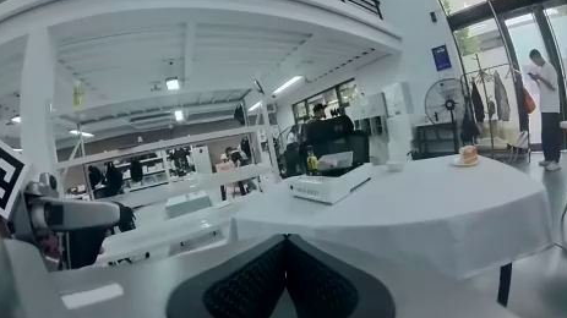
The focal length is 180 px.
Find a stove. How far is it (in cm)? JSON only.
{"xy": [328, 185], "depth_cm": 64.2}
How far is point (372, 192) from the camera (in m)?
0.661
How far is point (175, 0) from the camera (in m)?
1.243
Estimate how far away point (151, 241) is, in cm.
121.7
